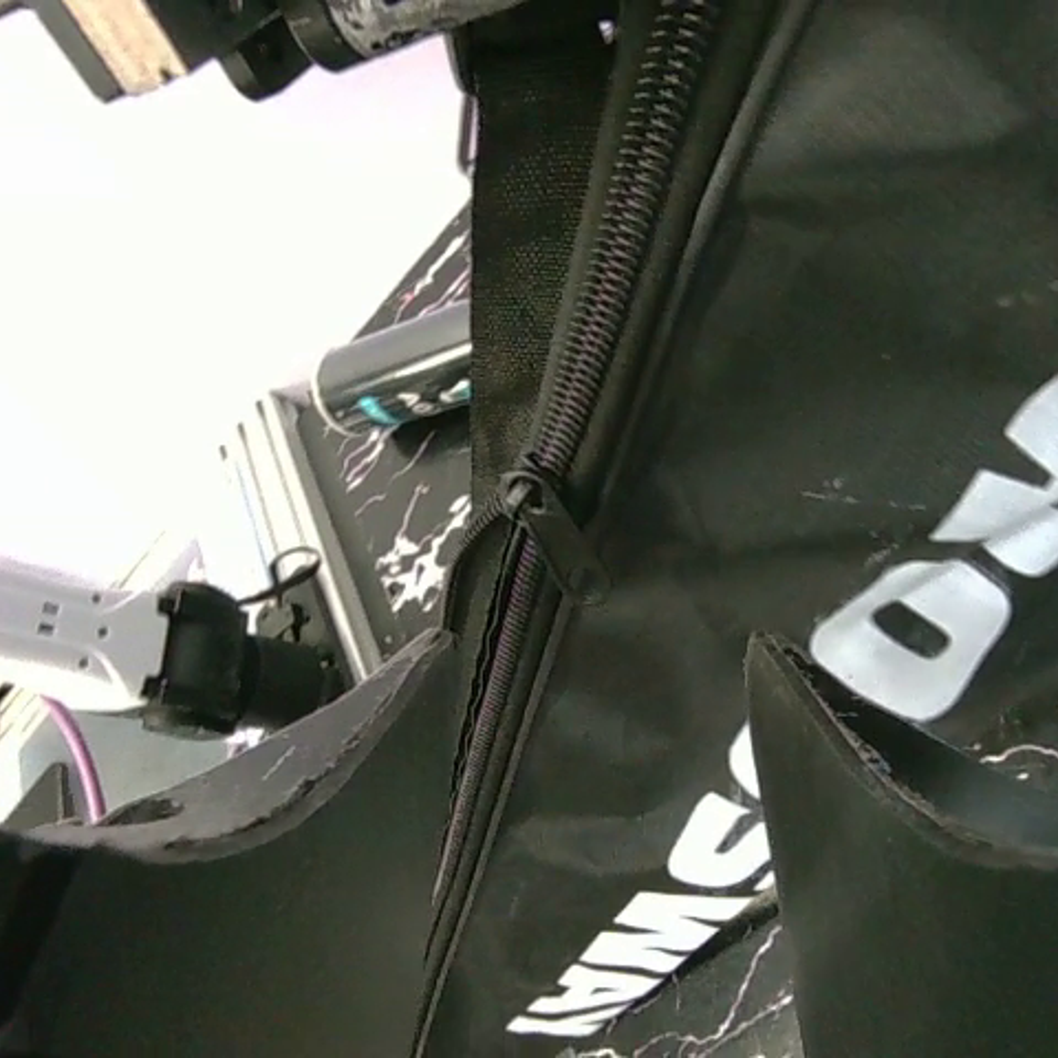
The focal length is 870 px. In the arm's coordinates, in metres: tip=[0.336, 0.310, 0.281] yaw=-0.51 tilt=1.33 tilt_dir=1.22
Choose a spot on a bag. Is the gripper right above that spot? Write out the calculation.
Bag: at (940, 331)
Going straight down, the gripper lands at: (982, 798)
Offset right in the image ~ 0.062 m, after correcting for the viewing angle (in raw pixels, the point is left of the landing spot)
Offset up in the image ~ 0.047 m
Image right, in the arm's axes = (cos(yaw), sin(yaw)) = (cos(-0.51), sin(-0.51)) = (0.873, -0.488)
Image up, in the arm's axes = (-sin(yaw), cos(yaw)) = (0.488, 0.873)
Move = offset right * image right + offset up * image up = 0.062 * (0.873, -0.488) + 0.047 * (0.488, 0.873) = (0.077, 0.011) m
Target = tip + move = (0.336, 0.310) + (0.077, 0.011) = (0.413, 0.321) m
Distance to move = sqrt(0.077**2 + 0.011**2) = 0.078 m
Lined up (within 0.02 m)? 0.078 >= 0.02, so no
